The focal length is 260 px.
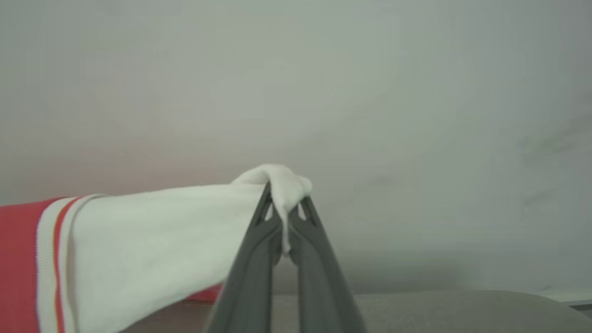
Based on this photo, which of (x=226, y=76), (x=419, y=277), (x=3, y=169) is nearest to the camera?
(x=226, y=76)

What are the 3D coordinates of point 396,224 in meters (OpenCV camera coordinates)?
(0.143, 0.083, 0.375)

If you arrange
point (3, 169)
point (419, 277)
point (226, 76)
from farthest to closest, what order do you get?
point (419, 277) > point (3, 169) > point (226, 76)

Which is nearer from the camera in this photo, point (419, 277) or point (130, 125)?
point (130, 125)

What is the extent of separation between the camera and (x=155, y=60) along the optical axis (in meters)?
0.241

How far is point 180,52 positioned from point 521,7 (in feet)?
1.018

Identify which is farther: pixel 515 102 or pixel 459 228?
pixel 459 228

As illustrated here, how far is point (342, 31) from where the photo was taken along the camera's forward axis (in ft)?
0.775

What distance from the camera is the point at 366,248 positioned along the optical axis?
1.319 feet

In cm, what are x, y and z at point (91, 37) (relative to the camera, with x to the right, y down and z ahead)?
(-18.9, -11.9, 22.7)

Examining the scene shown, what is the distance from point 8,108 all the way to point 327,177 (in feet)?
1.206

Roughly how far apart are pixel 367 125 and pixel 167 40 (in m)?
0.215

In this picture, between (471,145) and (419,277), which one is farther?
(419,277)

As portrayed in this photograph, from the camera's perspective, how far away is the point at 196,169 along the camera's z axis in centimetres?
31.0

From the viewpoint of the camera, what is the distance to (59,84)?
9.72 inches

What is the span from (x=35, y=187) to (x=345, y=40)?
0.421 meters

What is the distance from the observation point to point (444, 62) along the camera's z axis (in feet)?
0.836

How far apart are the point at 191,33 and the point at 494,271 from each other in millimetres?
580

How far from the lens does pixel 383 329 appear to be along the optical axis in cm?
27.5

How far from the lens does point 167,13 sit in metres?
0.221

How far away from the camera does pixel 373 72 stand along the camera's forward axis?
25.7cm

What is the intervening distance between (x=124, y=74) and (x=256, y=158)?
15.7cm

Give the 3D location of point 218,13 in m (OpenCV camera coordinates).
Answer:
(-0.067, -0.133, 0.223)
